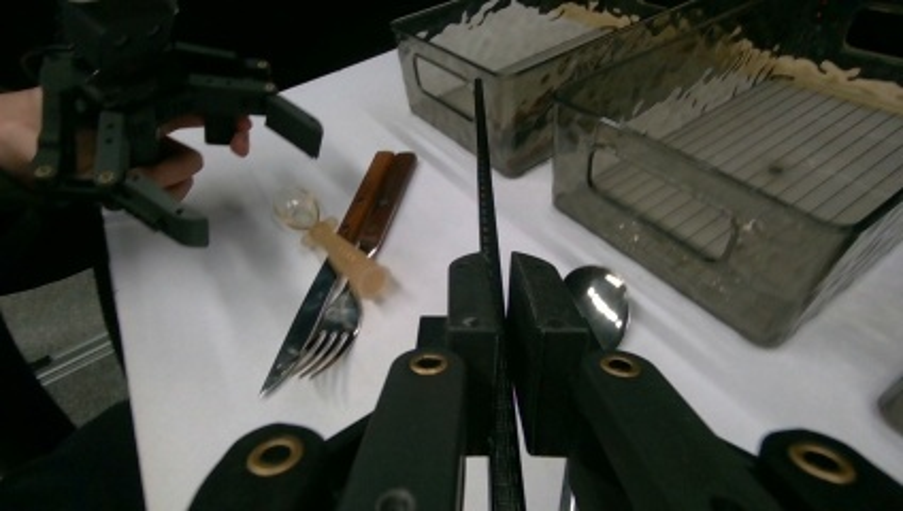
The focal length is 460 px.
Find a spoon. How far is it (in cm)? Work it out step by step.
Position in the image: (597, 288)
Edge pixels: (585, 266), (623, 335)
Size in the image = √((623 − 585)² + (335 − 266)²) = 79 px
Actual size ≈ 3.8 cm
Distance from the camera = focal length × actual size ÷ size in the image = 460 × 3.8 ÷ 79 = 22.1 cm
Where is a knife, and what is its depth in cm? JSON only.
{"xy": [326, 282], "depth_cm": 27.6}
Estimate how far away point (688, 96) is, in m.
0.331
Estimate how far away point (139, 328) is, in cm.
27.6
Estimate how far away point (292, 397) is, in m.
0.229
